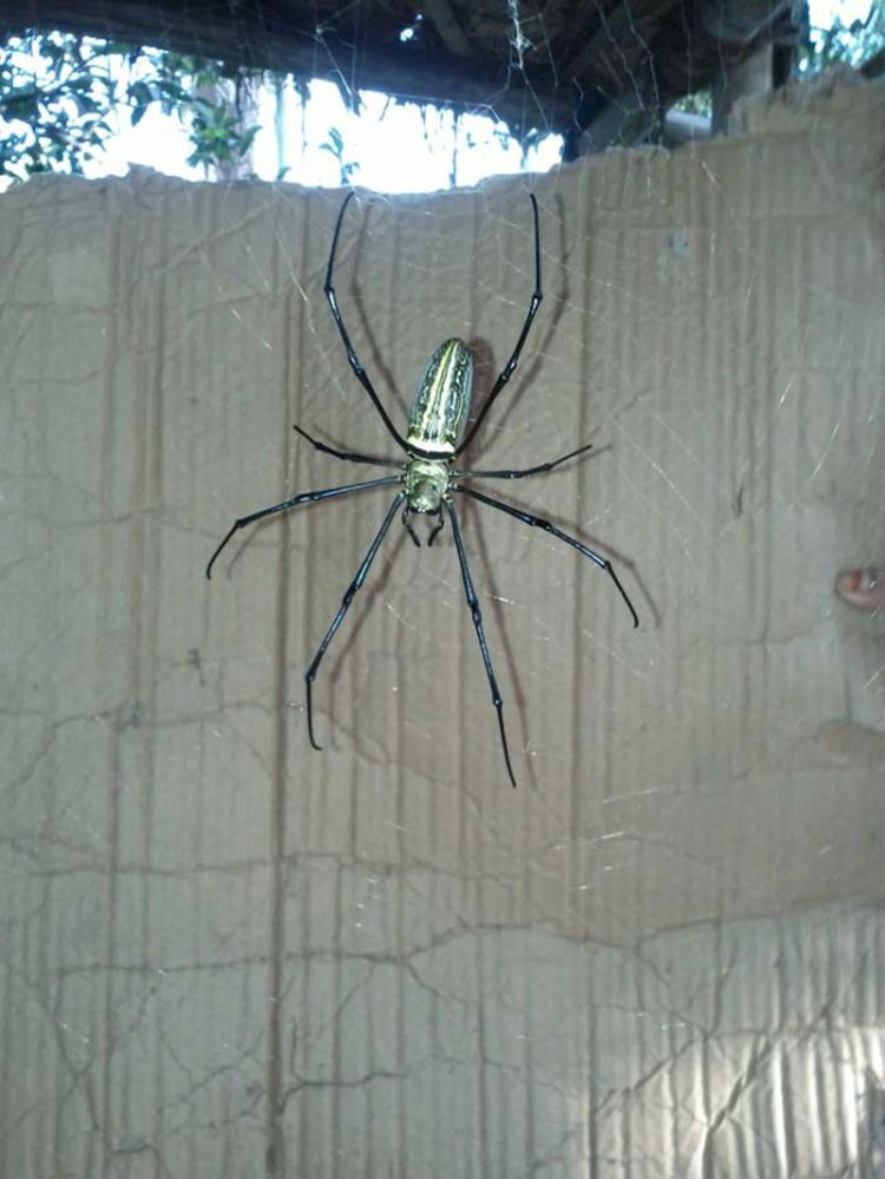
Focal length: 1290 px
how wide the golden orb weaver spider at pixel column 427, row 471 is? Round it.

Something like 9 cm.

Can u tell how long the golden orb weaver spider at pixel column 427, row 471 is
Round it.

It measures roughly 15 cm.

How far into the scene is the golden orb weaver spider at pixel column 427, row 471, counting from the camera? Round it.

Around 32 cm.

